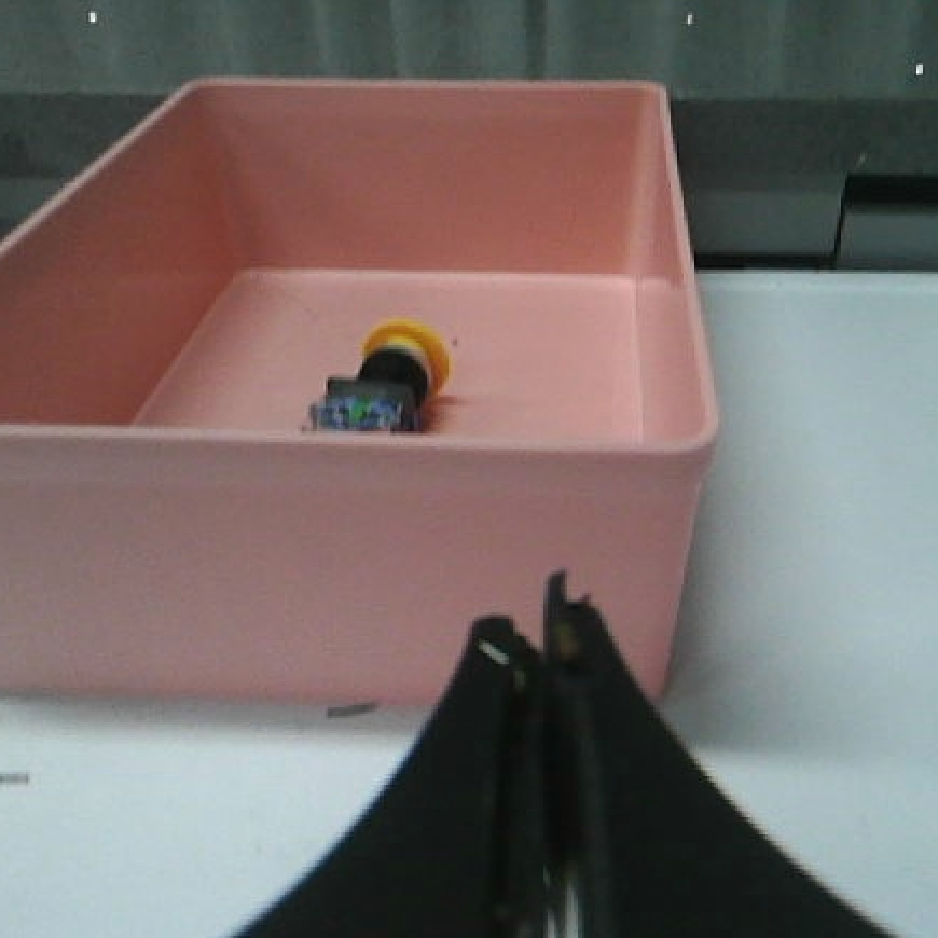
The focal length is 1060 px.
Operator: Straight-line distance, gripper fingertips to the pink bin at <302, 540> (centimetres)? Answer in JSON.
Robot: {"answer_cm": 18.0}
